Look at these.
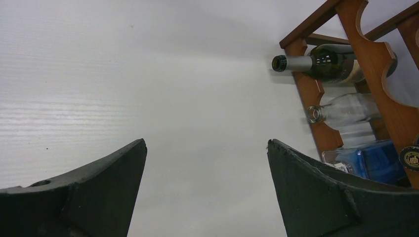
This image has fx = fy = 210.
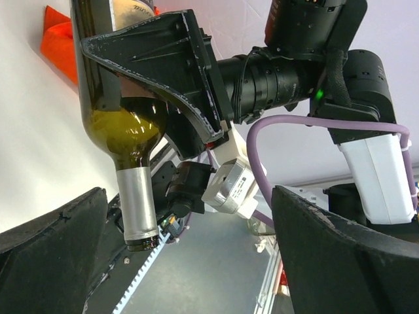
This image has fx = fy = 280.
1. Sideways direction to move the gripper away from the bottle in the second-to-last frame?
left
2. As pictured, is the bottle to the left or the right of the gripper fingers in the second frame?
left
